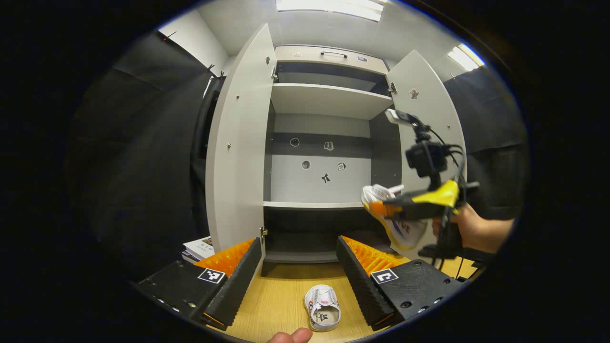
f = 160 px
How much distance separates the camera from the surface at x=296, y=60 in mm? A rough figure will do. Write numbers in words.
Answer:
four hundred forty-two millimetres
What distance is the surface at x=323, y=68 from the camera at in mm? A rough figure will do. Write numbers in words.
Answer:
four hundred eighty-four millimetres
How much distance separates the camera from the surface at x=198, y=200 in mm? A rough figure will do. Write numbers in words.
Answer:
seven hundred eighty-one millimetres
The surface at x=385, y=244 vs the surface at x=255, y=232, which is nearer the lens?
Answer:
the surface at x=255, y=232
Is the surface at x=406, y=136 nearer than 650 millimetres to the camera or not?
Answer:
yes
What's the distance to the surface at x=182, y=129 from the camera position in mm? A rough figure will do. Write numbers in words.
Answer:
six hundred sixty-nine millimetres
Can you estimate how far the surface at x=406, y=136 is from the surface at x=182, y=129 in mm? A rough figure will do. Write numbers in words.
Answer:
one thousand one hundred nineteen millimetres
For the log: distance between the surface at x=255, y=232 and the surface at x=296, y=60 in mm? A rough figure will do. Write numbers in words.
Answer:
six hundred eighty-five millimetres
